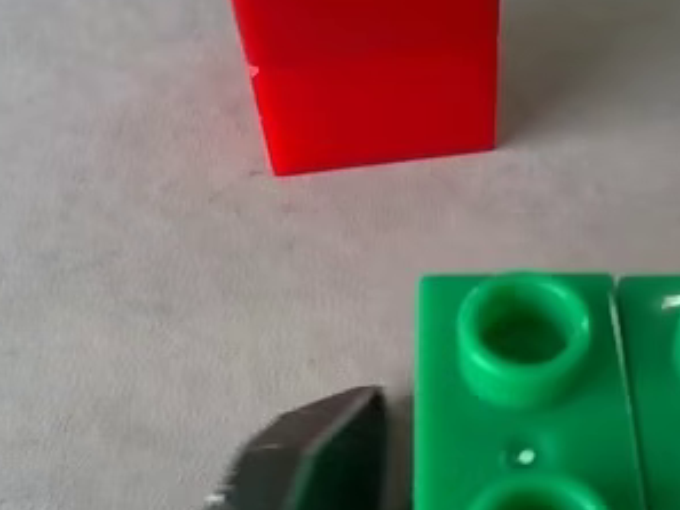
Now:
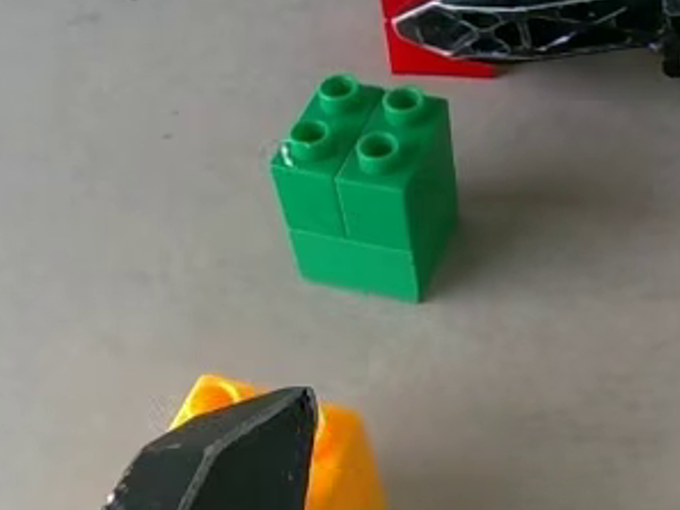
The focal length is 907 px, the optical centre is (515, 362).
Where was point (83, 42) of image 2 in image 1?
out of view
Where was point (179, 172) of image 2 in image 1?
out of view
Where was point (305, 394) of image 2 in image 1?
on the gripper
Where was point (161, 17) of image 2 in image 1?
out of view
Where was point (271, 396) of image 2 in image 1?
on the gripper
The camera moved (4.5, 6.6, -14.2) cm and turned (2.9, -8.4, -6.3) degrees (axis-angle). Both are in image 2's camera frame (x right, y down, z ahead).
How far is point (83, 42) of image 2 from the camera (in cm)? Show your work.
Match in image 1: out of view, so can't triangulate
Depth ≈ 28.5 cm
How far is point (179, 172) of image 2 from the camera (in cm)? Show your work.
Match in image 1: out of view, so can't triangulate
Depth ≈ 24.8 cm
